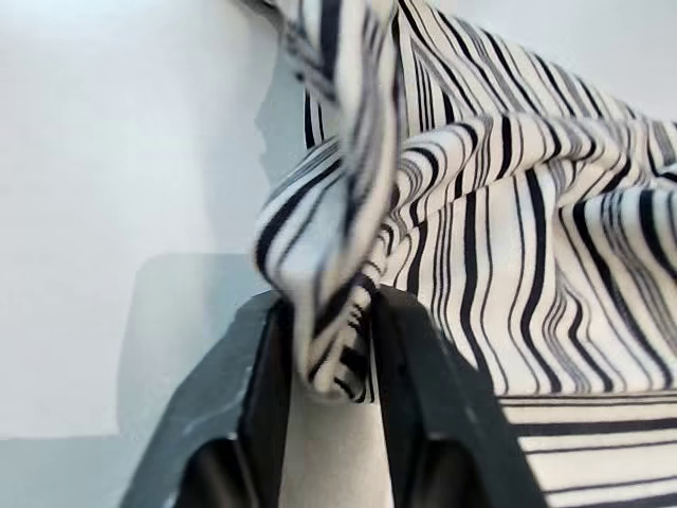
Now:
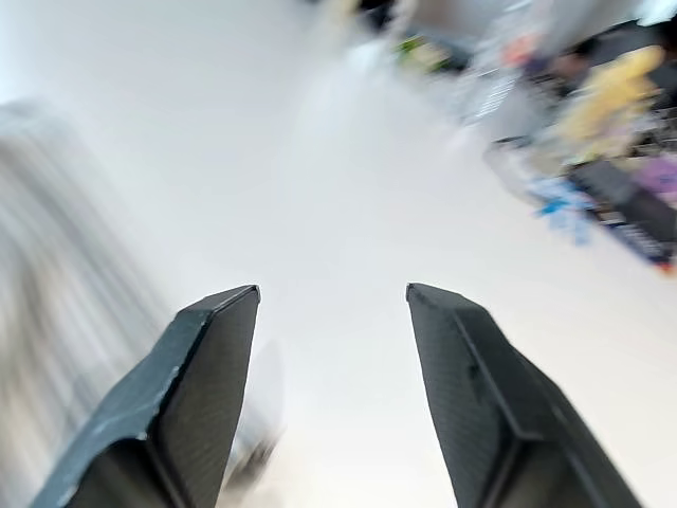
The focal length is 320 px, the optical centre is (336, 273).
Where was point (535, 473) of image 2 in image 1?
on the gripper
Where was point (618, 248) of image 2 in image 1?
out of view
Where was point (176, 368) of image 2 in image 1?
on the gripper
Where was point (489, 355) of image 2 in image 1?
on the gripper
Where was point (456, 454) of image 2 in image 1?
on the gripper
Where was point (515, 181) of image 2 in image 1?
out of view
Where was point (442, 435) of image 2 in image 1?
on the gripper
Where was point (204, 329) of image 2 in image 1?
on the gripper
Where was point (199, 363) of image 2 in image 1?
on the gripper
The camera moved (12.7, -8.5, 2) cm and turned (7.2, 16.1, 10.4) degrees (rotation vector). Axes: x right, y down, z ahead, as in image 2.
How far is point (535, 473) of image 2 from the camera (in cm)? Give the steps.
Same point in image 1: it moves with the camera, so can't triangulate
Estimated depth ≈ 5.2 cm
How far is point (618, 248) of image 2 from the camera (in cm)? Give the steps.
Same point in image 1: out of view, so can't triangulate
Estimated depth ≈ 42.1 cm
